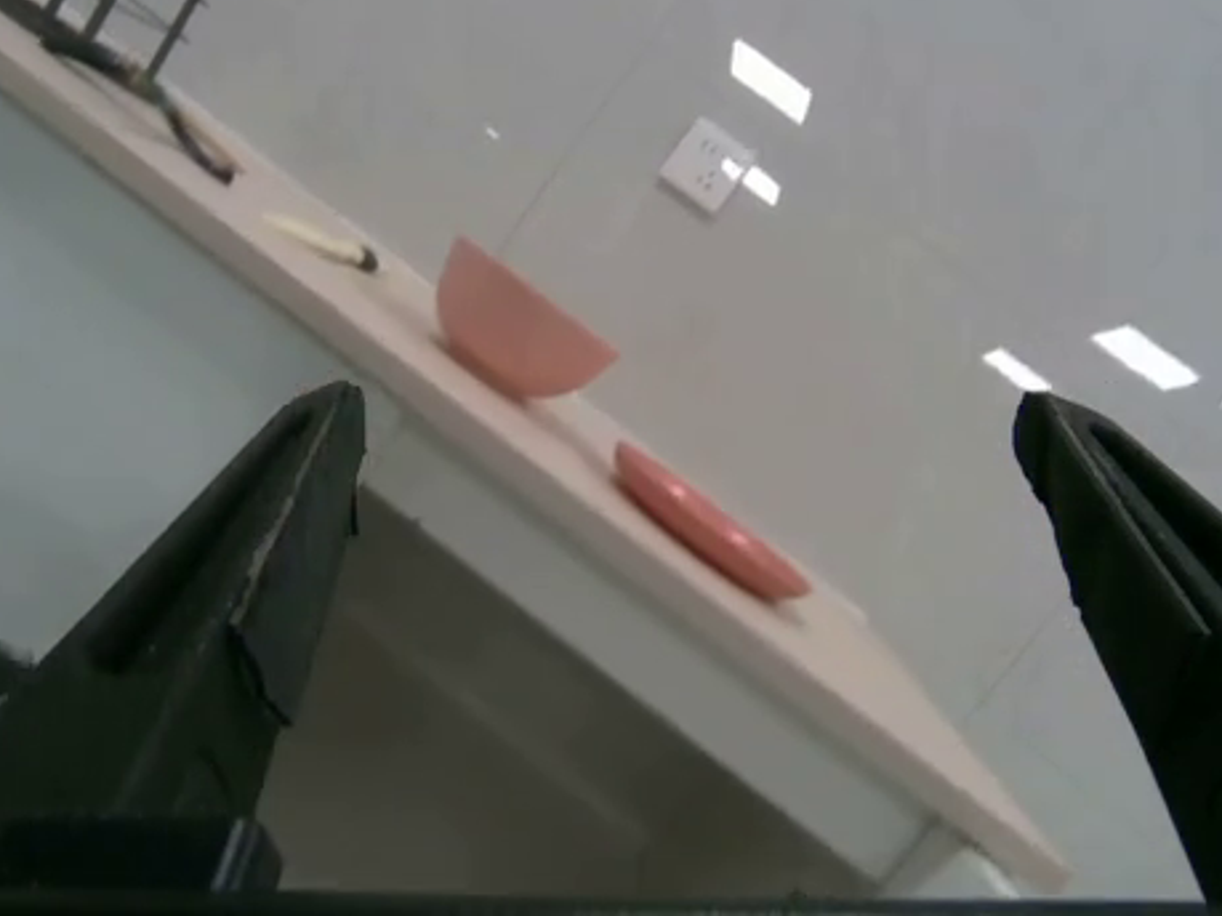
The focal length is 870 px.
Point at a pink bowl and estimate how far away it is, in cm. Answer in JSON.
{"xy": [520, 344], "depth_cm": 58.2}
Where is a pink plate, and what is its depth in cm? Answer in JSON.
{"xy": [738, 555], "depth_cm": 53.8}
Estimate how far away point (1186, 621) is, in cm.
8.5
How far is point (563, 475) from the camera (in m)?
0.474
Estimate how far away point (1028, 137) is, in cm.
98.7
